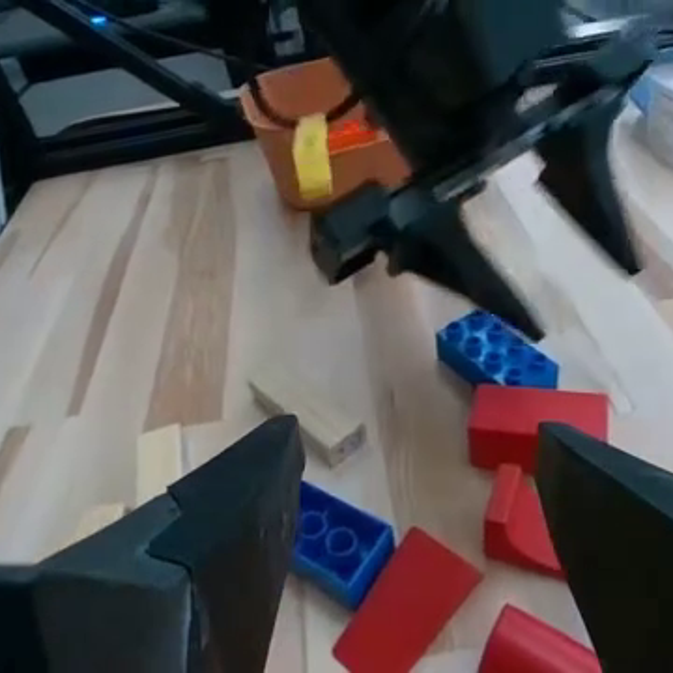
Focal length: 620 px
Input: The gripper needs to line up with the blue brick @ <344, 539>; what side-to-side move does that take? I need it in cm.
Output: Approximately 2.2 cm to the left.
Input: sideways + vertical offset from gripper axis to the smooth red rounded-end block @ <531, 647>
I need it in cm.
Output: You'd move 4.4 cm to the right and 11.4 cm down.
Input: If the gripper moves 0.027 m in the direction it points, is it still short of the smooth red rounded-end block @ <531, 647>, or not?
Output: yes
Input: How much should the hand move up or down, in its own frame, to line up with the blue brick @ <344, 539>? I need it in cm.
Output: The TCP, moving up or down in the end effector's frame to center on the blue brick @ <344, 539>, needs to go 11.3 cm down.
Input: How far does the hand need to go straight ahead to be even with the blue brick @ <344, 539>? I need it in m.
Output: About 0.117 m, forward only.
